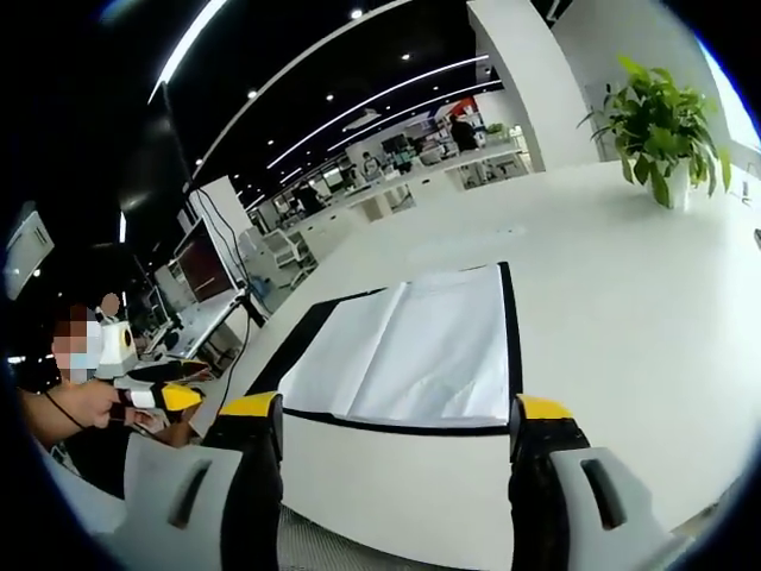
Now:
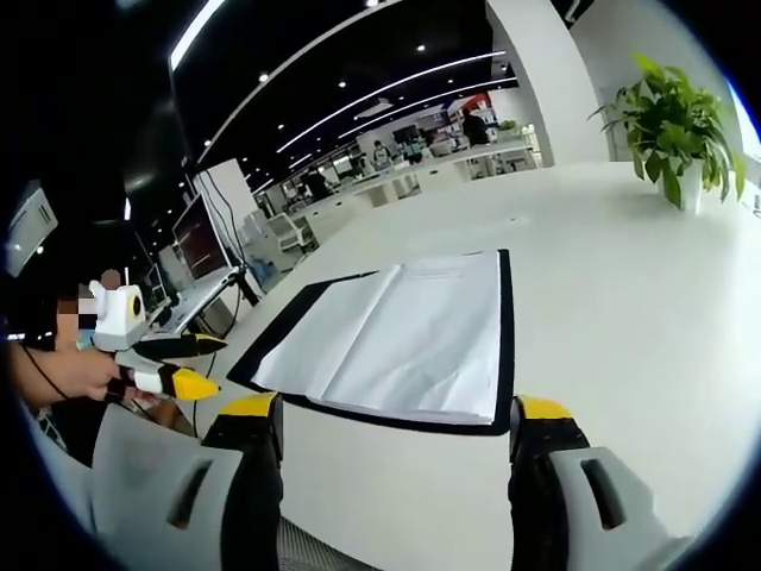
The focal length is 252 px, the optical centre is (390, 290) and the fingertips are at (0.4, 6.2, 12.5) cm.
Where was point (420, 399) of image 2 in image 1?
[442, 408]
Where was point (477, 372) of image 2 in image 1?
[491, 381]
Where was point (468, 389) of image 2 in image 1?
[485, 396]
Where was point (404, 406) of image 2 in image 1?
[429, 415]
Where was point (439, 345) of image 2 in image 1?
[454, 358]
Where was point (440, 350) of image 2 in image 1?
[456, 362]
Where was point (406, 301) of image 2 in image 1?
[417, 318]
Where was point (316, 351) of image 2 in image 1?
[336, 370]
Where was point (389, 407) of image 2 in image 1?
[414, 417]
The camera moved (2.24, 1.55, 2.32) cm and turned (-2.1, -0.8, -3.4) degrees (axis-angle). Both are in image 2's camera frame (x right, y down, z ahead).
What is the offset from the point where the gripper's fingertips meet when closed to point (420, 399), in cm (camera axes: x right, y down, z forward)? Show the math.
In image 1: (442, 408)
Lens distortion: too large to triangulate
Depth by eye ≈ 21.1 cm
Right of the camera ≈ 2.7 cm
Down from the camera ≈ 9.8 cm
Offset = (right, down, depth) - fingertips = (2.7, 9.8, 21.1) - (0.4, 6.2, 12.5) = (2.3, 3.6, 8.6) cm
Is that point where the fingertips would close? no
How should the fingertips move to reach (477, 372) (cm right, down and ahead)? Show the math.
In image 1: (491, 381)
Lens distortion: too large to triangulate
Depth by eye ≈ 20.8 cm
Right of the camera ≈ 7.8 cm
Down from the camera ≈ 7.4 cm
Offset = (right, down, depth) - fingertips = (7.8, 7.4, 20.8) - (0.4, 6.2, 12.5) = (7.4, 1.2, 8.3) cm
Is that point where the fingertips would close? no
